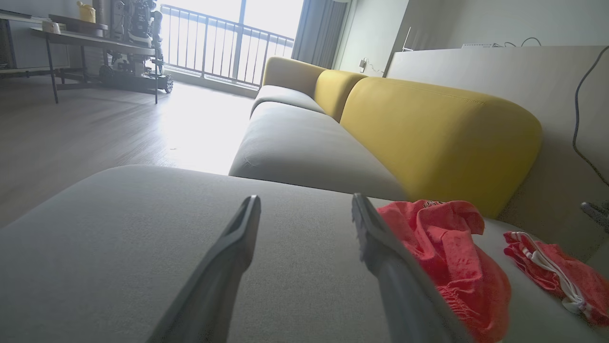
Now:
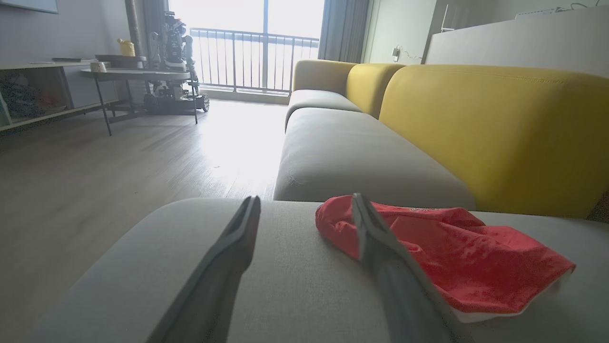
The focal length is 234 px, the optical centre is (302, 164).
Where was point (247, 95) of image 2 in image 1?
[214, 83]
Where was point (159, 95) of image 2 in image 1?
[118, 69]
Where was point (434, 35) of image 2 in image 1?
[395, 53]
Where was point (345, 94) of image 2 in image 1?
[312, 96]
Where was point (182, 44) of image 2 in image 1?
[151, 19]
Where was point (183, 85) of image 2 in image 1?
[146, 62]
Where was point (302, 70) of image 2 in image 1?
[273, 66]
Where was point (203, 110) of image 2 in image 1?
[165, 91]
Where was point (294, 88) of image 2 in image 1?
[264, 83]
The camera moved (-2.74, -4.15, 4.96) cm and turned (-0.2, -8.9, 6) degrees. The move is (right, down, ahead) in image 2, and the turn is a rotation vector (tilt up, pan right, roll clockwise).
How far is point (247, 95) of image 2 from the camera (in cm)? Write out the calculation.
Same point in image 1: (214, 83)
Lens distortion: small
Corrected for the turn = (214, 83) rotated by (0.2, 8.9, -6) degrees = (246, 93)
Disparity in y = 93 - 95 = -2 px, too small to triangulate
Depth ≈ 336.5 cm
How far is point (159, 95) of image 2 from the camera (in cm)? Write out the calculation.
Same point in image 1: (118, 69)
Lens distortion: too large to triangulate
Depth ≈ 241.0 cm
